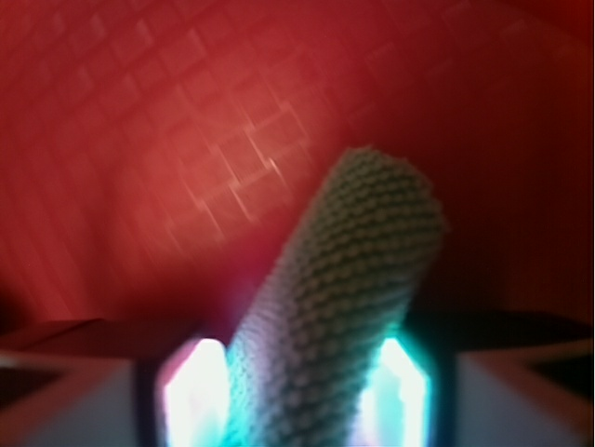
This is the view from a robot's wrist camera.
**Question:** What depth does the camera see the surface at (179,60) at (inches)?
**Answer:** roughly 2.6 in

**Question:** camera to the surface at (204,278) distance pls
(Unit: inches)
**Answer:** roughly 2.8 in

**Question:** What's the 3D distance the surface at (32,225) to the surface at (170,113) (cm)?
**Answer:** roughly 4.7 cm

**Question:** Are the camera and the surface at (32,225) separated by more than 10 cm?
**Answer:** no

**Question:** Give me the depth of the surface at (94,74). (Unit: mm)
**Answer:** roughly 67 mm

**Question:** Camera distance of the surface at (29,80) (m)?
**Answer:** roughly 0.069 m

